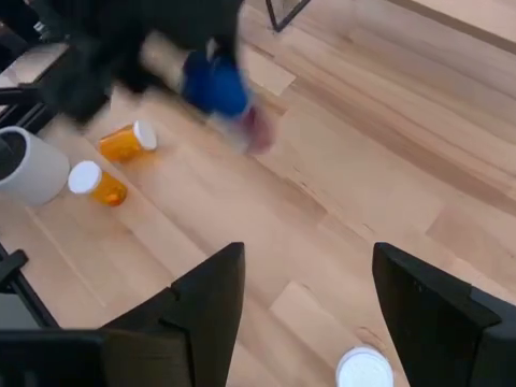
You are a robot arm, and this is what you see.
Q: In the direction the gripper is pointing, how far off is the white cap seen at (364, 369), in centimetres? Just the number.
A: 11.6
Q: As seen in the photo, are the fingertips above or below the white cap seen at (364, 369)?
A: above
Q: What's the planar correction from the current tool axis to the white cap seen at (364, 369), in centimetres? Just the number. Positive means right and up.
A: 5.8, -17.2
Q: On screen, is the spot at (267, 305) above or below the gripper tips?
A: below
